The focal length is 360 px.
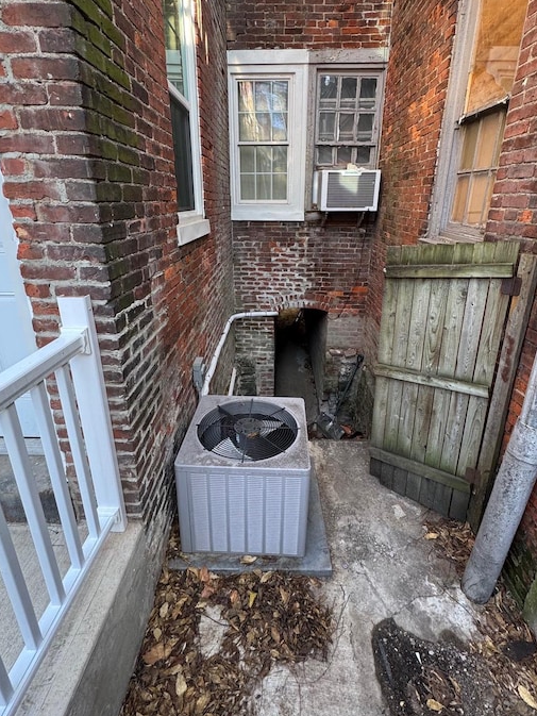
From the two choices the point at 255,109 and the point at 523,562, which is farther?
the point at 255,109

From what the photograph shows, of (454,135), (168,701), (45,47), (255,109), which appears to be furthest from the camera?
(255,109)

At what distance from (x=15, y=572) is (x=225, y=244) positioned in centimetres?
370

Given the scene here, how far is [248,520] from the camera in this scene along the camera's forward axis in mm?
2083

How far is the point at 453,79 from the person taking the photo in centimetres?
258

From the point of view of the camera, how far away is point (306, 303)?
16.3 feet

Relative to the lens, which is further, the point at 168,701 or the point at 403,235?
the point at 403,235

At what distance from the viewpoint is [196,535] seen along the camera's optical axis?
84.3 inches

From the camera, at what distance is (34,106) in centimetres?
109

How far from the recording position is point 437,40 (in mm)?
2729

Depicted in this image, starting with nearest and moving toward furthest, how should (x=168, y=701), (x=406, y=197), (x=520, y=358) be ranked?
(x=168, y=701) → (x=520, y=358) → (x=406, y=197)

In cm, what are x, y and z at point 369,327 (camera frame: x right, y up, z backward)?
(135, 45, -478)

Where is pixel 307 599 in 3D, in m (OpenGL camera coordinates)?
(0.21, -1.25, -2.03)

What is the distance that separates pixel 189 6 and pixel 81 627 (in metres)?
3.71

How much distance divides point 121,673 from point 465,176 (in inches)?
142

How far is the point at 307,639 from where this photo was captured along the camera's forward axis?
6.13 feet

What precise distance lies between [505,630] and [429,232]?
108 inches

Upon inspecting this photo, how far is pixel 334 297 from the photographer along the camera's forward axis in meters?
4.94

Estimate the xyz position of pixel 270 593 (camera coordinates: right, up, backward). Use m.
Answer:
(0.01, -1.22, -2.04)

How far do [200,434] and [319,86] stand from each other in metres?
4.24

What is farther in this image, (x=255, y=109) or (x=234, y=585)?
(x=255, y=109)

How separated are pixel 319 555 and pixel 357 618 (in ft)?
1.11

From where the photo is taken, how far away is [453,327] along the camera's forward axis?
7.32 ft
